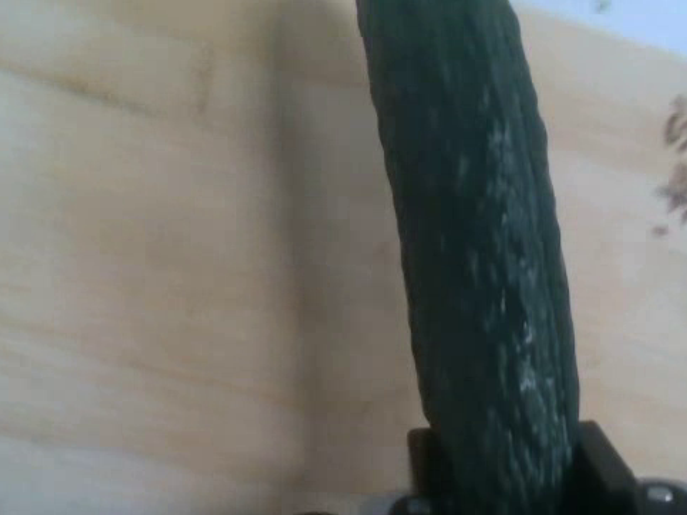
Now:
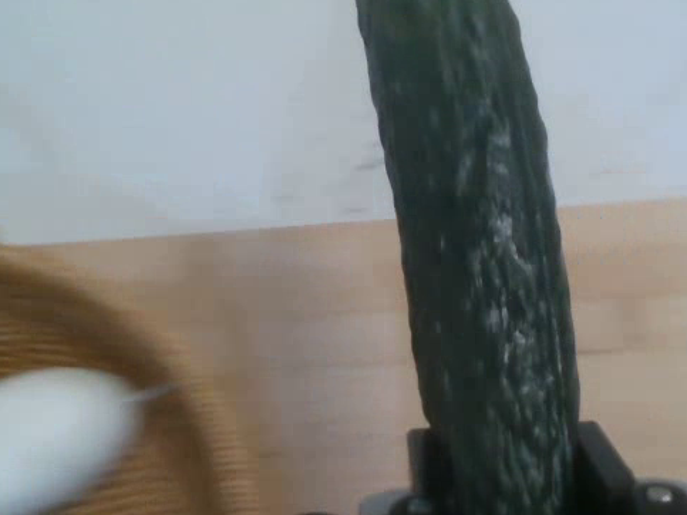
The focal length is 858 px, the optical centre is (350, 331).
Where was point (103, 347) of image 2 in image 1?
out of view
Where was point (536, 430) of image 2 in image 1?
moved
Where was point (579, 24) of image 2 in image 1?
out of view
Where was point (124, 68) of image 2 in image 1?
out of view
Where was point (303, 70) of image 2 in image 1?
out of view
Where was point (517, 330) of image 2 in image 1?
moved
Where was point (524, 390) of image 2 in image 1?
moved
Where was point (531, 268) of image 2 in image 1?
moved
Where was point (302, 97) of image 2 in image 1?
out of view
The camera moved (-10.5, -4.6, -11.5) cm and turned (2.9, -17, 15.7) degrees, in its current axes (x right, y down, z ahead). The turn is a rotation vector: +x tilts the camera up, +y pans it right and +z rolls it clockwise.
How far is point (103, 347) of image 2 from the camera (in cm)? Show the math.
In image 1: out of view, so can't triangulate
Depth by eye ≈ 35.1 cm
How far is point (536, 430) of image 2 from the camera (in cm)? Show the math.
In image 1: it moved, so can't triangulate
Depth by eye ≈ 15.4 cm
